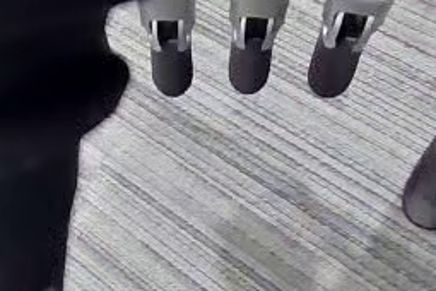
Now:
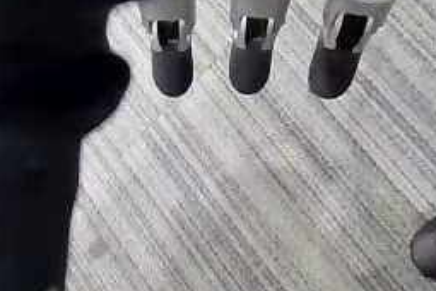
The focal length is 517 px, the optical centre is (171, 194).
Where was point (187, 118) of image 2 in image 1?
out of view
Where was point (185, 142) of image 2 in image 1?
out of view
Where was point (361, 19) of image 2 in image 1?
on the gripper
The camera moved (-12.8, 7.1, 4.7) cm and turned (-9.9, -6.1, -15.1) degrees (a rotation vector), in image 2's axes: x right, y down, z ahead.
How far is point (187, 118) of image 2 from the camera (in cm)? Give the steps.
Same point in image 1: out of view, so can't triangulate
Estimated depth ≈ 64.9 cm
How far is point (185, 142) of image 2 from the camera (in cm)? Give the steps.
Same point in image 1: out of view, so can't triangulate
Estimated depth ≈ 64.9 cm
